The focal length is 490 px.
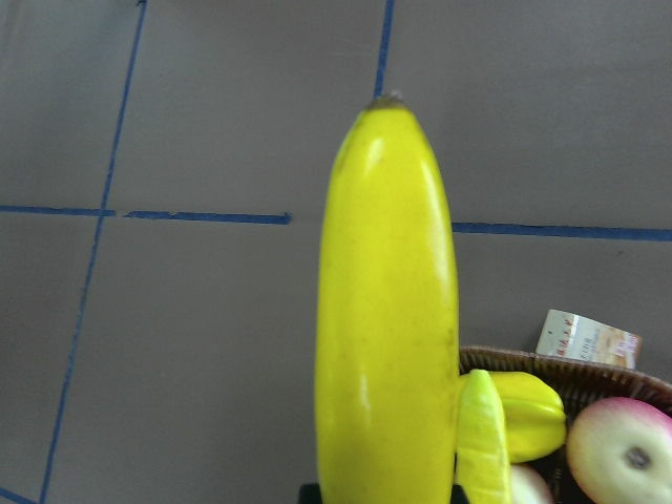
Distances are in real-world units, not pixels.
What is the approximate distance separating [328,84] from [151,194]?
282mm

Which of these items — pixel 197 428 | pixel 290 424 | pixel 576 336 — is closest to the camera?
pixel 576 336

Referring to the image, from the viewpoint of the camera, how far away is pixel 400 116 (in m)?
0.146

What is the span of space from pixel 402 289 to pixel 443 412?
1.29 inches

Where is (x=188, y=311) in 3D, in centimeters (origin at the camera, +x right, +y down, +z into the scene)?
(-18.3, 7.5, 59.6)

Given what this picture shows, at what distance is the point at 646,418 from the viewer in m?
0.329

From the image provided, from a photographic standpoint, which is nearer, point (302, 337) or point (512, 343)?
point (512, 343)

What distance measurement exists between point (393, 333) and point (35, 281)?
0.760 meters

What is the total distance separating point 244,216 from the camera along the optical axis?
0.589m

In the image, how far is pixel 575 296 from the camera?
16.81 inches

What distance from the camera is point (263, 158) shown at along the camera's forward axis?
1.949 ft

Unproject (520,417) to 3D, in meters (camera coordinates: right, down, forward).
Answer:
(0.137, 0.126, 0.365)

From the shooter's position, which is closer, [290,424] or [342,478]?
[342,478]

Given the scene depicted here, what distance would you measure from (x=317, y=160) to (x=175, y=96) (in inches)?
10.08

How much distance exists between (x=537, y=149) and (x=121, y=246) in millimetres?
532

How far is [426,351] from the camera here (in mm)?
119

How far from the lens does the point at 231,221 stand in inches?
23.44

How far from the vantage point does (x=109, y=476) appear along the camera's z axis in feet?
1.961

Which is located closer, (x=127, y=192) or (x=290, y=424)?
(x=290, y=424)

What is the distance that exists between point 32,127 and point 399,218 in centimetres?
87.1

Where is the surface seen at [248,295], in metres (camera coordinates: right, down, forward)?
(-0.104, 0.053, 0.565)

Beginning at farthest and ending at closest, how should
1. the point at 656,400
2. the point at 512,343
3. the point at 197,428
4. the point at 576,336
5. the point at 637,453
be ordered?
the point at 197,428 → the point at 512,343 → the point at 576,336 → the point at 656,400 → the point at 637,453

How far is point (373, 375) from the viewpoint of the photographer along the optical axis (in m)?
0.118
